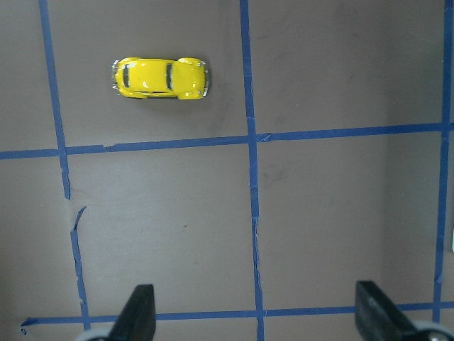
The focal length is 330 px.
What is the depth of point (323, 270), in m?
0.440
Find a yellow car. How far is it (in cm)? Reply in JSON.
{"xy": [139, 78], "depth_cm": 38.0}
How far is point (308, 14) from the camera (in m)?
0.386
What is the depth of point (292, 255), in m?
0.438
